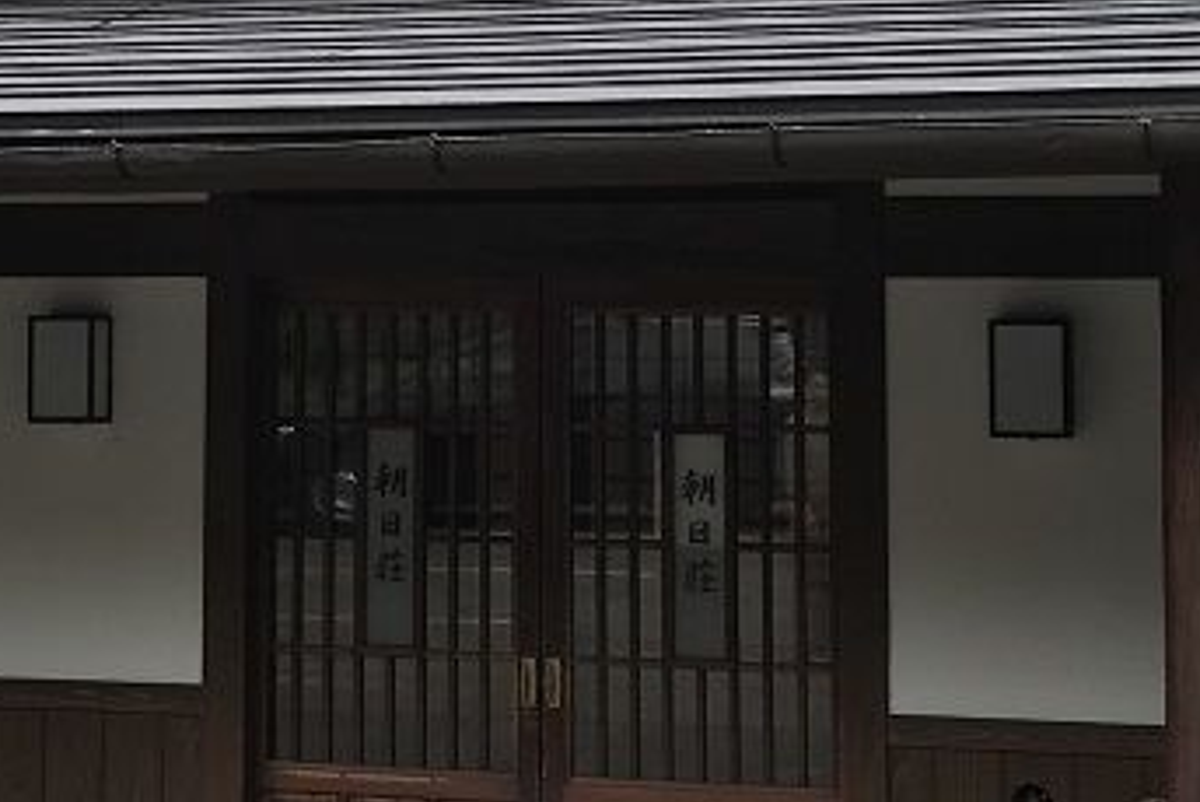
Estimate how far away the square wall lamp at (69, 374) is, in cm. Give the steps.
Endpoints: (69, 305), (69, 427)
Real size: about 41.7 cm
Size in pixels = 427 - 305 = 122 px
Focal length: about 2690 px
Depth = focal length * real size / size in pixels = 2690 * 41.7 / 122 = 919.5 cm
